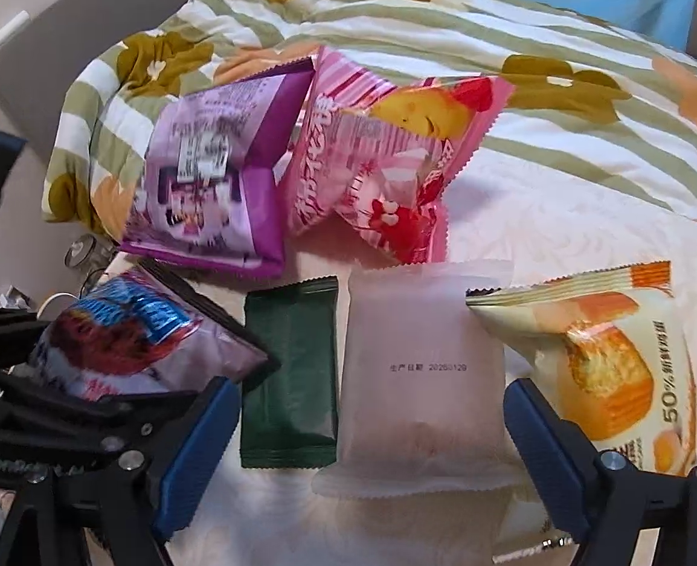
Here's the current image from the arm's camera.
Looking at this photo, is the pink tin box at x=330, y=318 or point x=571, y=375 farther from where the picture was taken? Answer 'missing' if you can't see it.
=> missing
